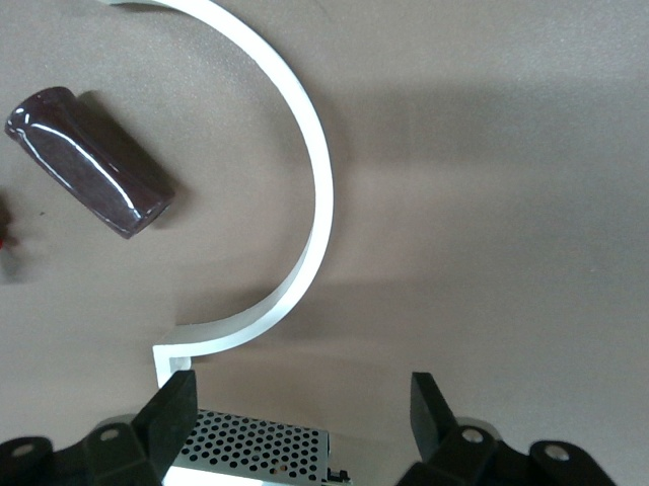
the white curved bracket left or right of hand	Left
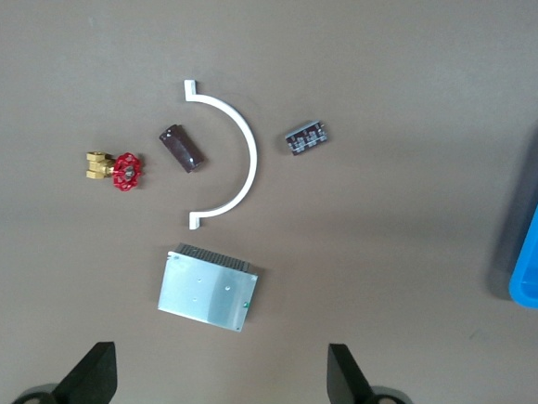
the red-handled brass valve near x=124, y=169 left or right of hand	Left
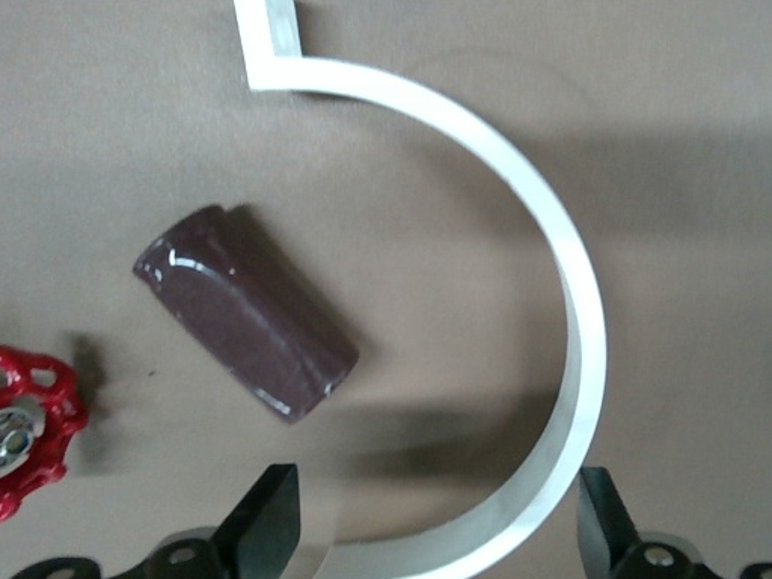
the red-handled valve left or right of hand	Left
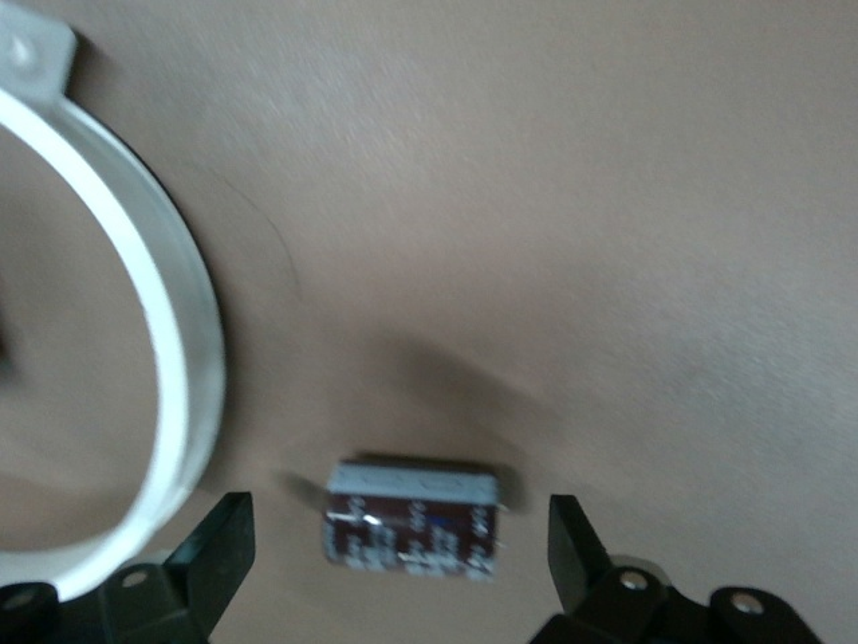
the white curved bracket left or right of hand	Left
